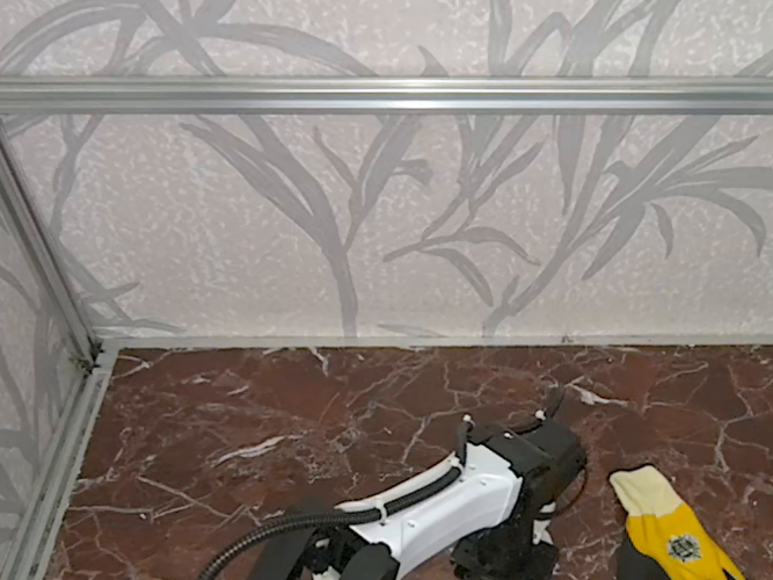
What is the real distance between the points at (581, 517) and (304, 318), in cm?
50.9
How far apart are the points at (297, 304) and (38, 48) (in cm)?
45.0
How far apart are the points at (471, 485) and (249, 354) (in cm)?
65.2
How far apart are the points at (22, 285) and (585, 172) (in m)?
0.754
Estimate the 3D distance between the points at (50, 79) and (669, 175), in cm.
74.4
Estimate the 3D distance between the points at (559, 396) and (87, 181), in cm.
67.7
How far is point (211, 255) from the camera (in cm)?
117.7
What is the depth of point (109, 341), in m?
1.281
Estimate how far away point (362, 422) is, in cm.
116.0
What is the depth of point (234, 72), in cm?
96.8
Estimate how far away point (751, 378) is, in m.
1.213
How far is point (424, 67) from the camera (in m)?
0.974
